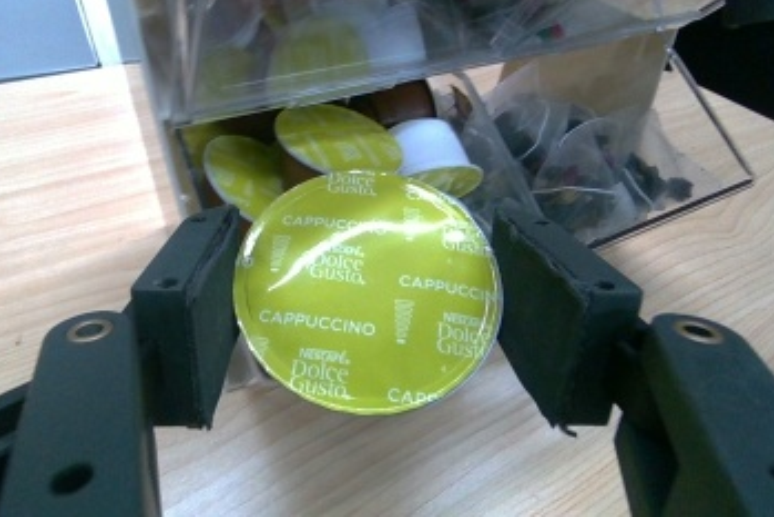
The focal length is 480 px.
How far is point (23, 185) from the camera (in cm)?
32.1
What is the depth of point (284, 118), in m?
0.19
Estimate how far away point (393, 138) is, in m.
0.20
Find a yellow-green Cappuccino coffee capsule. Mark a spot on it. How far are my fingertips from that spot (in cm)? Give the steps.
Where the fingertips would meet: at (377, 259), depth ~ 11.2 cm
Yellow-green Cappuccino coffee capsule: at (369, 302), depth ~ 8.8 cm
Forward = object depth - fingertip depth = 8.8 - 11.2 = -2.4 cm
Right of the fingertips ~ -0.4 cm
Down from the fingertips ~ 0.7 cm
Total distance = sqrt(forward**2 + right**2 + down**2) = sqrt((-2.4)**2 + (-0.4)**2 + 0.7**2) = 2.5 cm
